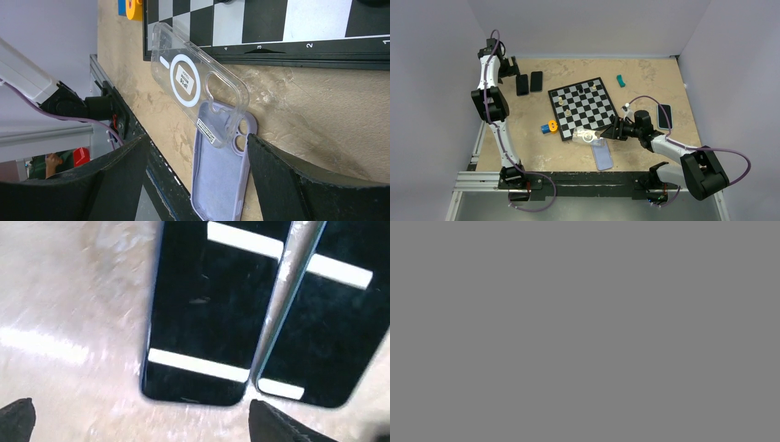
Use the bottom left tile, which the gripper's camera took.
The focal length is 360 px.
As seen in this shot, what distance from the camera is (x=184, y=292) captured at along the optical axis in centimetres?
21.5

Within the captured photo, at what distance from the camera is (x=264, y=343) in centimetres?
23.7

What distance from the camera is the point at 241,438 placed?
26.8 cm

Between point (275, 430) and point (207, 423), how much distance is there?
14.8 cm

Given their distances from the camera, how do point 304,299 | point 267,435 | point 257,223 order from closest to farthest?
1. point 267,435
2. point 257,223
3. point 304,299

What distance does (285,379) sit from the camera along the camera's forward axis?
246mm

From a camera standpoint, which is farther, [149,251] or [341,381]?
[341,381]

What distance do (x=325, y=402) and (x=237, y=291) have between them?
0.339 ft

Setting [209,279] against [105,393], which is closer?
[209,279]

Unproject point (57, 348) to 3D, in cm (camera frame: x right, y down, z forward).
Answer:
(-8.7, 1.1, 22.0)

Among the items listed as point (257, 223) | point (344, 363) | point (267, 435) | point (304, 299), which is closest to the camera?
point (267, 435)

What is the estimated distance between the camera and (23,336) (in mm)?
213

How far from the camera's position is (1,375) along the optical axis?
221mm

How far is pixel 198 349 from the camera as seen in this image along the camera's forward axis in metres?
0.231

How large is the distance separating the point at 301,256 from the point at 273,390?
89 mm

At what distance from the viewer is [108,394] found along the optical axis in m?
0.238

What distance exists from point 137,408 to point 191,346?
59 millimetres

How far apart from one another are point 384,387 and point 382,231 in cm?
11.4

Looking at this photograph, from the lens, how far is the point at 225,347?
9.15 inches

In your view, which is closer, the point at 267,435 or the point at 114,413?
the point at 267,435

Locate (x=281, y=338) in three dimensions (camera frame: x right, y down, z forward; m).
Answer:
(0.053, 0.004, 0.233)

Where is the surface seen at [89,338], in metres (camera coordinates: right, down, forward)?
(-0.066, 0.004, 0.220)

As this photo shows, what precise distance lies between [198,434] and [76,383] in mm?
95
